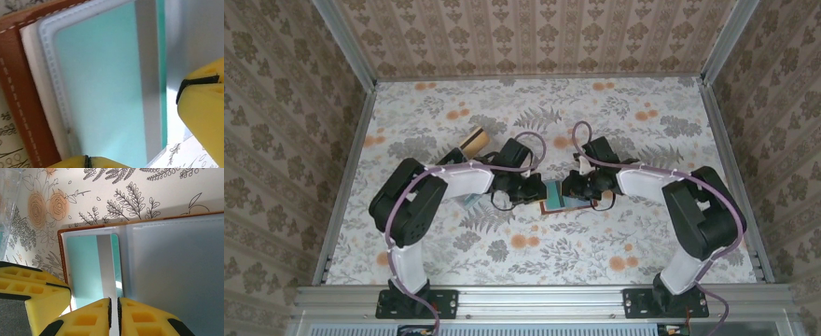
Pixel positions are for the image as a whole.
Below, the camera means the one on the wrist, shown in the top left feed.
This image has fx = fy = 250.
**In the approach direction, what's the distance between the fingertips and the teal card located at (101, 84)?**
1.2cm.

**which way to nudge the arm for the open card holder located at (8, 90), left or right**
Left.

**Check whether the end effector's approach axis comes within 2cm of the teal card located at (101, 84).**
No.

